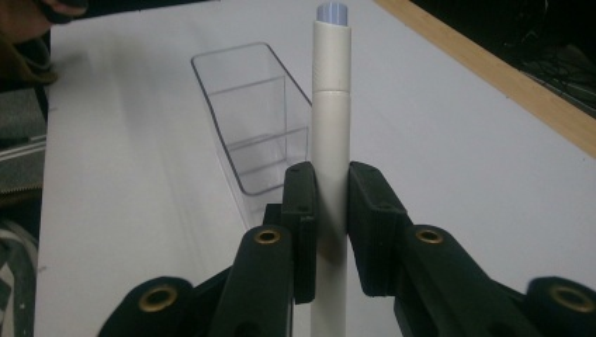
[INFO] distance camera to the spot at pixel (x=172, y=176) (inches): 11
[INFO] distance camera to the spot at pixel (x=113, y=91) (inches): 14
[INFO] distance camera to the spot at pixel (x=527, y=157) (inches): 13
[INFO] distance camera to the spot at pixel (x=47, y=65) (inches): 14
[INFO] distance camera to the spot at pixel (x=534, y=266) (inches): 10
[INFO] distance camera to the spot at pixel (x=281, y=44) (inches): 17
